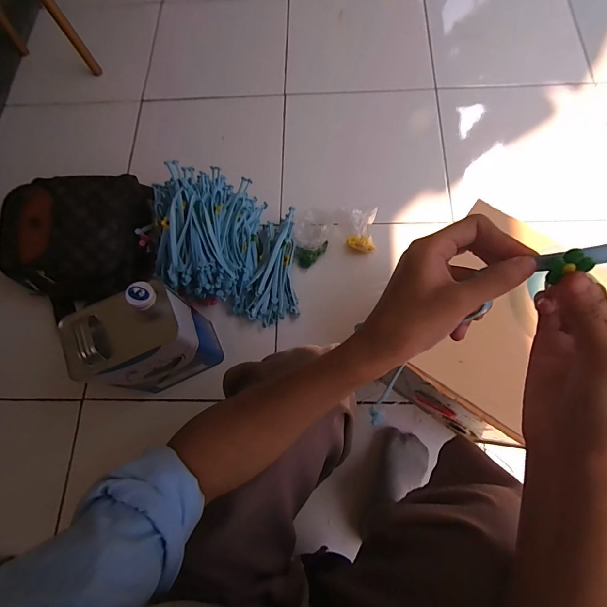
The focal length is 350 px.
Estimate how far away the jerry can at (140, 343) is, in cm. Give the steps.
Edge pixels: (68, 374), (200, 313)
Real size ≈ 25.5 cm
Size in the image = √((200 - 68)² + (374 - 313)²) = 145 px
Distance = focal length × real size / size in the image = 350 × 25.5 / 145 = 61.6 cm
